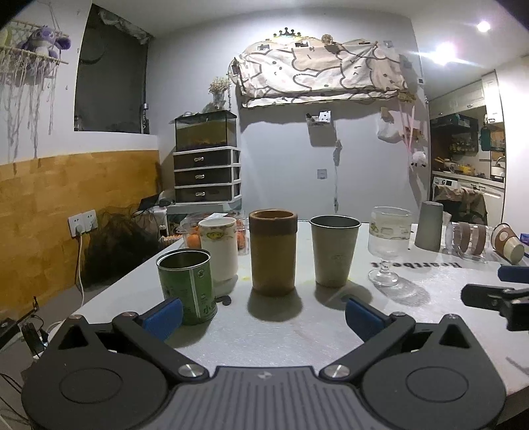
Test: the brown cylinder cup located at (x=273, y=251) width greater than 1.2in?
Answer: yep
Using depth, how far is the brown cylinder cup located at (x=273, y=251) from the white table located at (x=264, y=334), in inches? Round it. Just the number.
Answer: 5
Identify whichever of the grey cup located at (x=429, y=226) and the metal tumbler lies farther from the camera.
Answer: grey cup
Work out how far the green tin located at (x=187, y=286) is from the white cup located at (x=219, y=248). Use inches. Round it. Just the number.
Answer: 5
Need the brown cylinder cup located at (x=273, y=251)'s length. Use inches. Round it. Just the number.
Answer: 5
